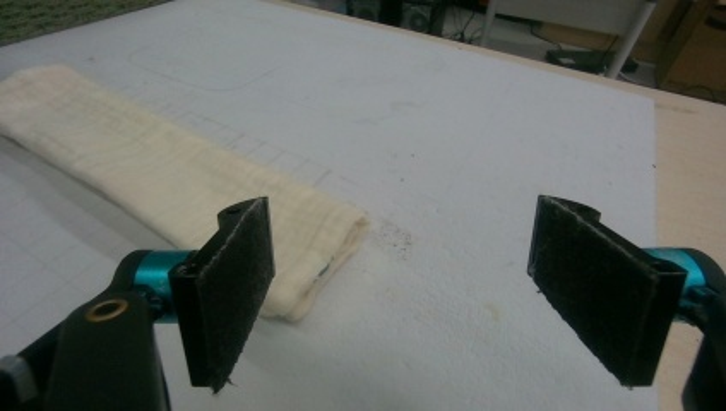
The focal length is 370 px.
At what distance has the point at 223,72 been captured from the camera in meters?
0.351

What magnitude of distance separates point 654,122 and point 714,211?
113 millimetres

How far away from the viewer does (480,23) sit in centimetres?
225.7

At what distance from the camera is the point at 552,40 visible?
7.325ft

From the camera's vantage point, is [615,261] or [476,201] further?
[476,201]

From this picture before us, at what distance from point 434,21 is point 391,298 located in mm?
1771

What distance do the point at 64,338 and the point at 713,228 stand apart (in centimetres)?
31.5

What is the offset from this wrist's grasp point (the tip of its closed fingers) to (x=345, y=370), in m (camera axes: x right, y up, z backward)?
(-0.016, -0.064, -0.045)

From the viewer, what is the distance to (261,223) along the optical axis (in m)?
0.103

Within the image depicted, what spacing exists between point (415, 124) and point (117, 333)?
0.883ft

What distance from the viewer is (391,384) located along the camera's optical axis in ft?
0.504

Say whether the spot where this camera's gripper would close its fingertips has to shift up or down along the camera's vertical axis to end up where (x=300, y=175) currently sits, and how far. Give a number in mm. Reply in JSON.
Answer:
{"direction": "up", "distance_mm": 26}

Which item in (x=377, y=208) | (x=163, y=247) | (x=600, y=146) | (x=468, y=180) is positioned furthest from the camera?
(x=600, y=146)

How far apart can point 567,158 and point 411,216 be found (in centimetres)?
13.8

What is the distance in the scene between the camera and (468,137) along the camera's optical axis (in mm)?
288

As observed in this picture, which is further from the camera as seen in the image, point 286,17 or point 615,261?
point 286,17

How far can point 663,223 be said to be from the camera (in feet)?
0.755

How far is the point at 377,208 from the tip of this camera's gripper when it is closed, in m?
0.116

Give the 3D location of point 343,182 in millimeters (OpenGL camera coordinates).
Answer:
(-12, 15, -244)

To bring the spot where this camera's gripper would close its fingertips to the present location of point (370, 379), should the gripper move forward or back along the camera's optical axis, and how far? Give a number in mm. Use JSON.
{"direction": "forward", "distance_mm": 42}

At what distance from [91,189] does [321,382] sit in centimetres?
18.9

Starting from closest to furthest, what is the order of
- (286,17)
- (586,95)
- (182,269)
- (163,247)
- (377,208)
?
(182,269), (163,247), (377,208), (586,95), (286,17)

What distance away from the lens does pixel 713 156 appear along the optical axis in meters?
0.288

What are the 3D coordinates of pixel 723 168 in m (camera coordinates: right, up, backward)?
(0.269, 0.027, -0.276)

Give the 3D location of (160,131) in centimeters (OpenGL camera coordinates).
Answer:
(-13.1, 4.8, -24.0)

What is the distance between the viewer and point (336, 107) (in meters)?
0.314

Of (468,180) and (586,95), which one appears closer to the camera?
(468,180)
